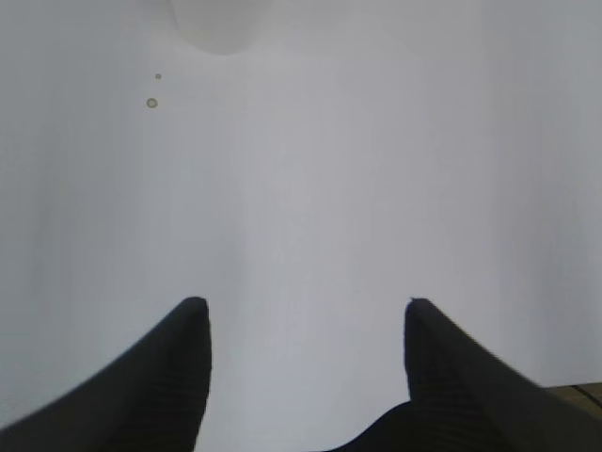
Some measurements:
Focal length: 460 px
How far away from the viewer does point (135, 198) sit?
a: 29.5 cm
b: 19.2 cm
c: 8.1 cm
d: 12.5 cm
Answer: a
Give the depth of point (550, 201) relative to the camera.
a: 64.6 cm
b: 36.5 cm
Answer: b
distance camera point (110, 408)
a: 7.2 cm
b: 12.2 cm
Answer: a
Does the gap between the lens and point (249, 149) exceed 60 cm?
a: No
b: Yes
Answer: a
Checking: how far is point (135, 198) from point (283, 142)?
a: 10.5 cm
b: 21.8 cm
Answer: a
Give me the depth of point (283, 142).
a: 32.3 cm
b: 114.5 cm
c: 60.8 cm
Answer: a
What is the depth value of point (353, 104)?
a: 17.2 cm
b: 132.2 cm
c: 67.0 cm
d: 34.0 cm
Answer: d
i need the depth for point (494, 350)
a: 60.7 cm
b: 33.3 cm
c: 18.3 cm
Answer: b
